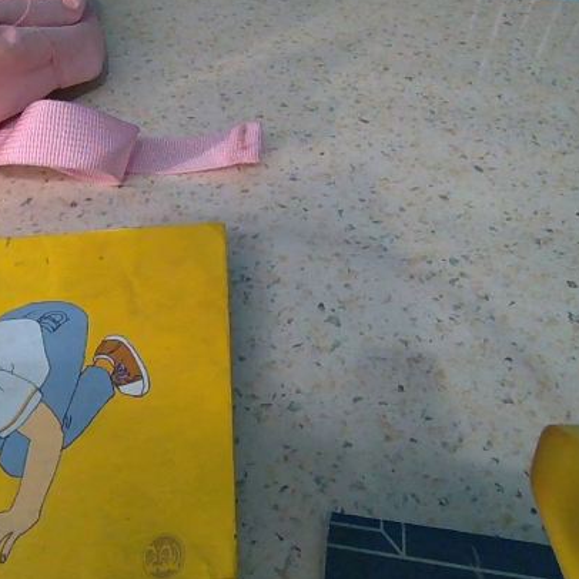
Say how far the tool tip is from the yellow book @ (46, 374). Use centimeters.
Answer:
9.4
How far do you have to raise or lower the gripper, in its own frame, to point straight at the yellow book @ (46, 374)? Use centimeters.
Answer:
down: 3.4
